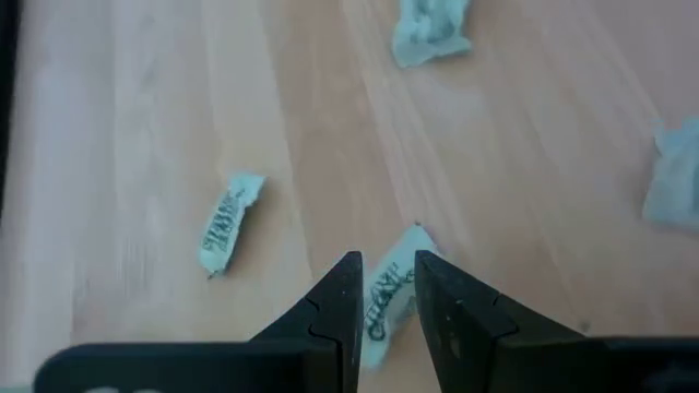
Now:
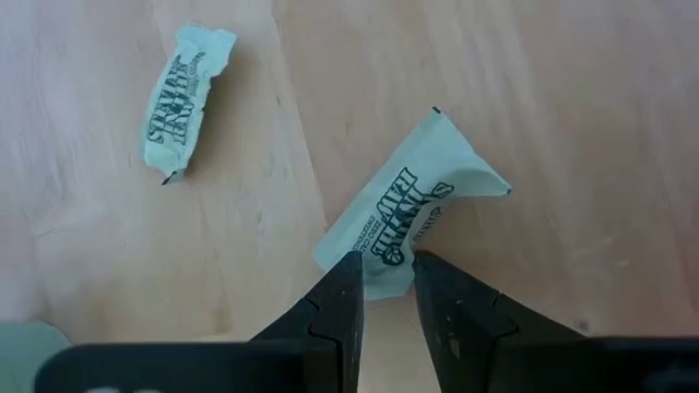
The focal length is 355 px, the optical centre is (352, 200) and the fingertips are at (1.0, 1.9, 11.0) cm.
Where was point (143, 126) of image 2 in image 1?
[201, 239]
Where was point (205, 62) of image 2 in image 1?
[244, 196]
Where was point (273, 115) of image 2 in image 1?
[287, 231]
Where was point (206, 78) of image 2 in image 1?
[243, 206]
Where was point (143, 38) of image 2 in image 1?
[209, 181]
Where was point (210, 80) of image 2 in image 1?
[245, 208]
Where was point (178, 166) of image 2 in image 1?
[219, 266]
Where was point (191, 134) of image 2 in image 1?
[230, 244]
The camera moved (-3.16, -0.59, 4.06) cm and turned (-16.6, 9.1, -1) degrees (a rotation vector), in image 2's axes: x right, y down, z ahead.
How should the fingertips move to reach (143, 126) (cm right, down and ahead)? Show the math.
In image 1: (201, 239)
Lens distortion: small
Corrected for the turn = (201, 239) rotated by (16.6, -9.1, 1) degrees = (127, 130)
Disparity in x = 127 - 143 = -16 px
Pixels from centre = 127 - 352 = -225 px
Depth = (focal length × move right - pixels from centre × move ahead) / disparity = (355 × (-3.16) - (-225) × 4.06) / (-16) = (-1121.8 - (-913.5)) / (-16) = -208.3 / (-16) = 13.0 cm
Right of the camera = (x - centre x) × depth / focal length = (143 - 352) × 13.0 / 355 = -7.7 cm
Down from the camera = (y - centre y) × depth / focal length = (126 - 200) × 13.0 / 355 = -2.7 cm
Offset = (right, down, depth) - fingertips = (-7.7, -2.7, 13.0) - (1.0, 1.9, 11.0) = (-8.7, -4.6, 2.0) cm
If I closed now, would that point be between the fingertips? no
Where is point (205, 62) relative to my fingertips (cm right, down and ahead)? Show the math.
In image 1: (244, 196)
Lens distortion: small
Corrected for the turn = (244, 196) rotated by (16.6, -9.1, 1) degrees = (172, 83)
Disparity in x = 172 - 205 = -33 px
Pixels from centre = 172 - 352 = -180 px
Depth = (focal length × move right - pixels from centre × move ahead) / disparity = (355 × (-3.16) - (-180) × 4.06) / (-33) = (-1121.8 - (-730.8)) / (-33) = -391 / (-33) = 11.8 cm
Right of the camera = (x - centre x) × depth / focal length = (205 - 352) × 11.8 / 355 = -4.9 cm
Down from the camera = (y - centre y) × depth / focal length = (62 - 200) × 11.8 / 355 = -4.6 cm
Offset = (right, down, depth) - fingertips = (-4.9, -4.6, 11.8) - (1.0, 1.9, 11.0) = (-5.9, -6.5, 0.8) cm
If I closed now, would that point be between the fingertips? no
